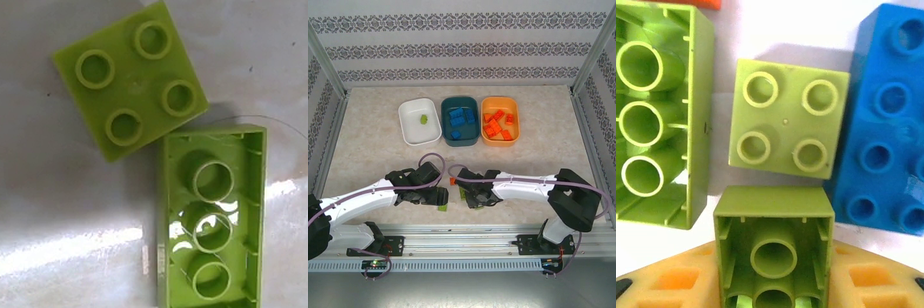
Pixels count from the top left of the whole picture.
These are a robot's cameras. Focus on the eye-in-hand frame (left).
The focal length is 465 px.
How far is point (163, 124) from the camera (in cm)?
12.0
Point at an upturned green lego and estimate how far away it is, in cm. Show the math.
Position in the image: (212, 229)
Edges: (157, 228), (263, 233)
Span in pixels = √((263 - 157)² + (233 - 228)²) = 106 px
Actual span ≈ 3.2 cm
Depth = focal length · actual span / span in pixels = 465 · 3.2 / 106 = 14.0 cm
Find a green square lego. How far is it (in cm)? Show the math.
Position in the image: (130, 79)
Edges: (106, 27), (160, 135)
Span in pixels = √((160 - 106)² + (135 - 27)²) = 121 px
Actual span ≈ 3.0 cm
Depth = focal length · actual span / span in pixels = 465 · 3.0 / 121 = 11.5 cm
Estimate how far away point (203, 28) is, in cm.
13.9
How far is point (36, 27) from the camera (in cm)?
12.8
